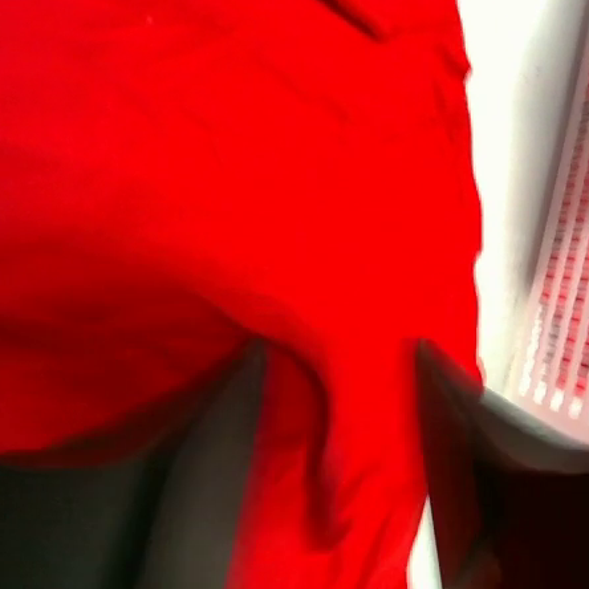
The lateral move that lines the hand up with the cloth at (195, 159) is 5.7 cm left.
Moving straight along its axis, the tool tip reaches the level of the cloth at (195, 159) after 8.3 cm.
